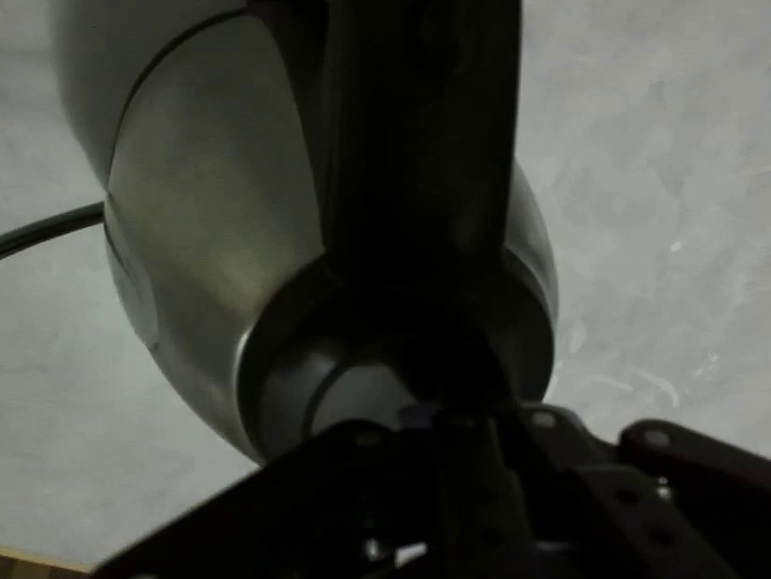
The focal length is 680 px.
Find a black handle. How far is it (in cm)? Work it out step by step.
Pixel: (423, 32)
Edge pixels: (324, 125), (515, 132)
Apparent size = √((515 − 324)² + (132 − 125)²) = 191 px
Real size ≈ 4.1 cm
Distance from the camera = focal length × real size ÷ apparent size = 680 × 4.1 ÷ 191 = 14.6 cm
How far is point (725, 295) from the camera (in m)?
0.491
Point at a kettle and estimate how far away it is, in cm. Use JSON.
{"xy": [332, 260], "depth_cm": 15.6}
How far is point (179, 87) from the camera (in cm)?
23.0
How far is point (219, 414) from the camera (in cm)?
18.3
